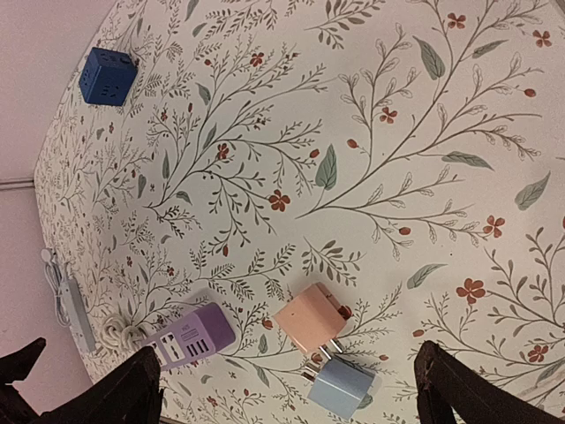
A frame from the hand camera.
Prompt: Which way would you flick the blue cube at column 109, row 72, right or left from the camera's view, to widen its gap to the purple power strip? Answer in JSON.
Response: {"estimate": "left"}

Prompt: After trading the spots of the blue cube at column 109, row 72 and the purple power strip, which way would the blue cube at column 109, row 72 have moved in the picture, left or right? Answer in JSON.
Response: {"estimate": "right"}

Prompt: Zoomed in at the top of this image and scrolling down, which of the blue cube at column 109, row 72 or the purple power strip comes into view first? Answer in JSON.
Response: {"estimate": "the blue cube"}

